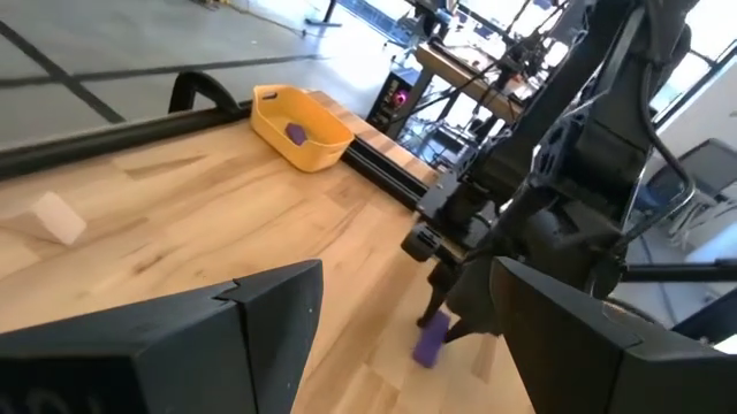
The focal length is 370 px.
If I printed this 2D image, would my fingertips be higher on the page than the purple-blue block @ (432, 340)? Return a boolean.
True.

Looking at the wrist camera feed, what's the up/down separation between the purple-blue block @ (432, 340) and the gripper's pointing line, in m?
Move 0.219 m down.

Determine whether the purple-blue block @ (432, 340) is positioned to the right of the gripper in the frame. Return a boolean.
true

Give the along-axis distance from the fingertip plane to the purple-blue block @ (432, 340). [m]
Estimated 0.240 m.

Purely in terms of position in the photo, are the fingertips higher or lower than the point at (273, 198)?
In the photo, the fingertips appear lower than the point at (273, 198).

